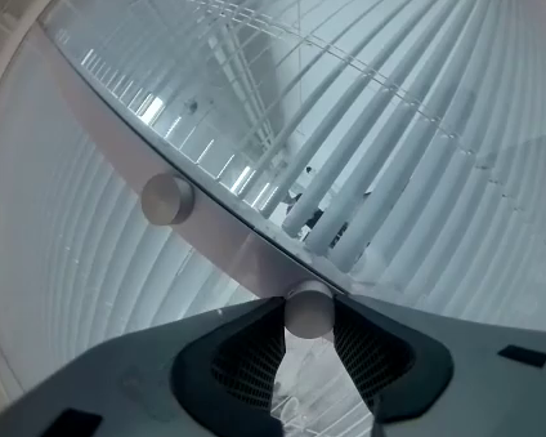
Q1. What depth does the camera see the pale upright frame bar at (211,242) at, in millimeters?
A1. 123

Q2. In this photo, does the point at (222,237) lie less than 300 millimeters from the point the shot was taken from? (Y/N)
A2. Y

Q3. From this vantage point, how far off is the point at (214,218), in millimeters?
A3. 123

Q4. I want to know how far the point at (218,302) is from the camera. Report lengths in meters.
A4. 0.137

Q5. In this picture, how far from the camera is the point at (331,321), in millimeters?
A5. 98

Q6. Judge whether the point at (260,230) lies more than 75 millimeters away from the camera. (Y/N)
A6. Y

